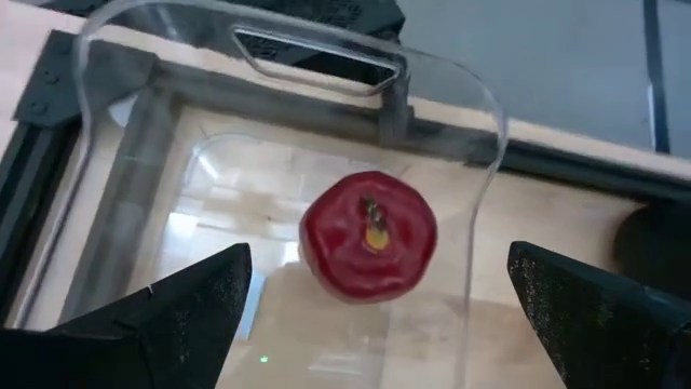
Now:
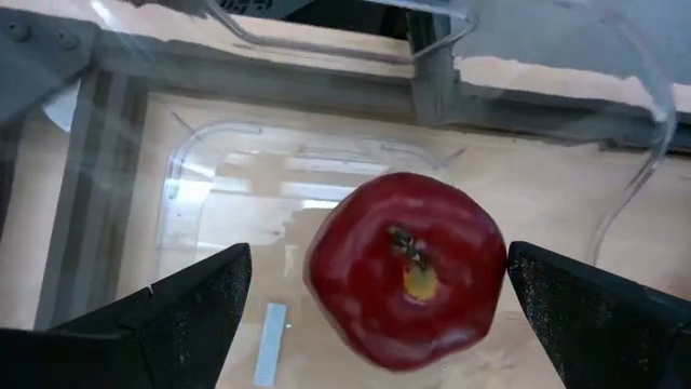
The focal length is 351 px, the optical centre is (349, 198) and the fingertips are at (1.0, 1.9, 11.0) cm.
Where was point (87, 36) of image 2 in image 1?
[149, 62]
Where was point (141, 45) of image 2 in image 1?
[187, 71]
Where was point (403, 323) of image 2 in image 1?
[363, 266]
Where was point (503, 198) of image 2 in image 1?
[436, 203]
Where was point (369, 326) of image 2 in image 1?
[340, 267]
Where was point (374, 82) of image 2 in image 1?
[350, 111]
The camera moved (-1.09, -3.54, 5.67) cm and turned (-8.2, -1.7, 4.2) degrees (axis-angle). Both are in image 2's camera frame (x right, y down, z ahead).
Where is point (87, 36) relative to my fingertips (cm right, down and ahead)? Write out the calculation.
In image 1: (149, 62)
Lens distortion: small
Corrected for the turn = (149, 62) rotated by (8.2, 1.7, -4.2) degrees = (138, 19)
Disparity in x = 138 - 87 = 51 px
Pixels from centre = 138 - 349 = -211 px
Depth = (focal length * move right - pixels from centre * move ahead) / disparity = (351 * (-1.09) - (-211) * 5.67) / 51 = (-382.59 - (-1196.37)) / 51 = 813.78 / 51 = 16.0 cm
Right of the camera ≈ -12.1 cm
Down from the camera ≈ -7.5 cm
From the fingertips = (right, down, depth) - fingertips = (-12.1, -7.5, 16.0) - (1.0, 1.9, 11.0) = (-13.1, -9.4, 5.0) cm
Between the fingers? no
